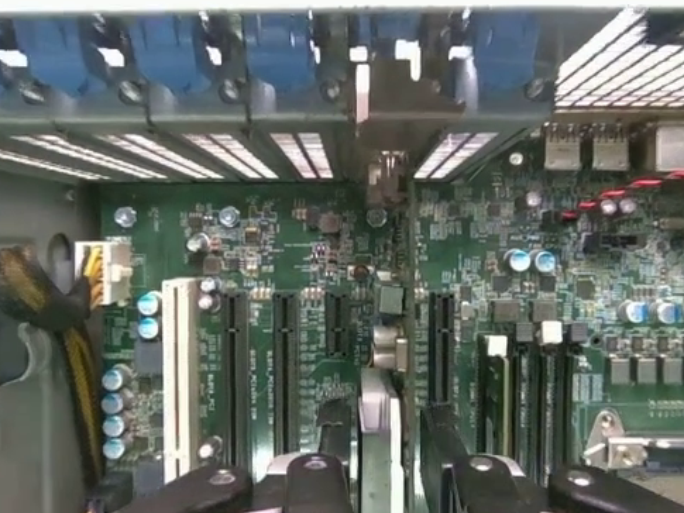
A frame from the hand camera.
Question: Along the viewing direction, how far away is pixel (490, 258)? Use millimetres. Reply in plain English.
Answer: Roughly 219 millimetres from the viewpoint.

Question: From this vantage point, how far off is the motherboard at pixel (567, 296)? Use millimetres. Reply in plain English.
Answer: The depth is 218 millimetres.

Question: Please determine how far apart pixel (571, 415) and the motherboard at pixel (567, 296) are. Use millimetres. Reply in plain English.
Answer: ~47 millimetres

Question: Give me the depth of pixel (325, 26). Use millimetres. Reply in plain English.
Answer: It's 106 millimetres away.

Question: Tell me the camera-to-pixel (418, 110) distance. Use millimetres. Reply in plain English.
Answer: Looks like 113 millimetres.

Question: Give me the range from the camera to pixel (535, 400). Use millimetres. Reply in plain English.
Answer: Approximately 217 millimetres.

